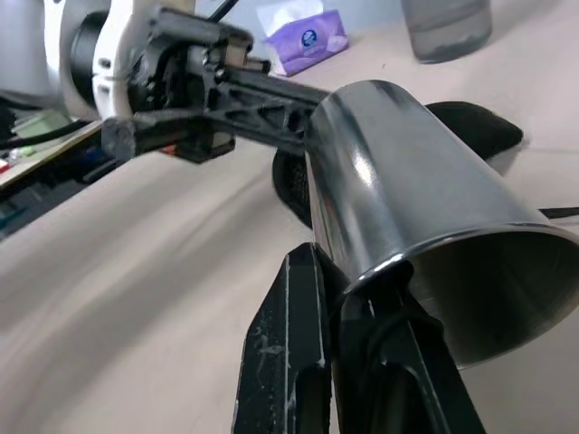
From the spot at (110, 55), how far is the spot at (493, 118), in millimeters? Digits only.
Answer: 209
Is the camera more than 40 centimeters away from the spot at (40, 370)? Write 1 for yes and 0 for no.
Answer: 0
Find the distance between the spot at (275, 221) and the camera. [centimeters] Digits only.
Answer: 24.9
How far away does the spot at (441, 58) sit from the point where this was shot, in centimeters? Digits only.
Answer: 36.4
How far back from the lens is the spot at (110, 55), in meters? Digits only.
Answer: 0.141
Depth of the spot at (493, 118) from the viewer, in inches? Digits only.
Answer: 8.4
